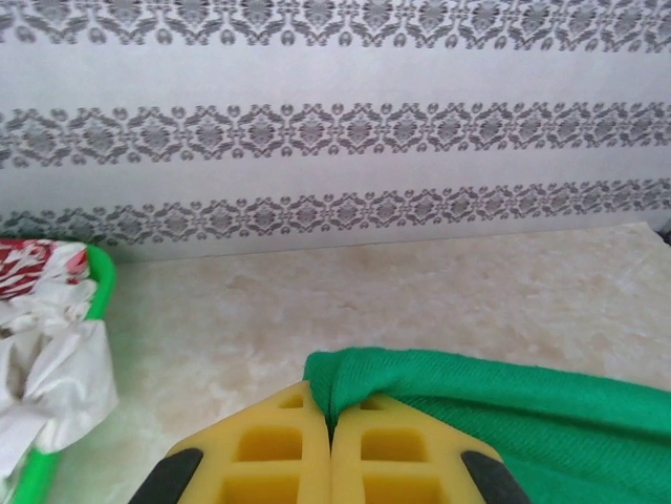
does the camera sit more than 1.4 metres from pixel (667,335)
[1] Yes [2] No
2
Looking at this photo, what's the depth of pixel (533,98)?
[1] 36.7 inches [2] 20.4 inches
2
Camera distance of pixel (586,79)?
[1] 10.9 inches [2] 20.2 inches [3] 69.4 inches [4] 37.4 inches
2
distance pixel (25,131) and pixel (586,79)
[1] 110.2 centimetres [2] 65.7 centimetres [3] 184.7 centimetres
2
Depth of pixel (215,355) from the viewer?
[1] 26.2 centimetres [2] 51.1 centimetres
2
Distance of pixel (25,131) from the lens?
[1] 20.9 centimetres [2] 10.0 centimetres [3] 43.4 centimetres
3
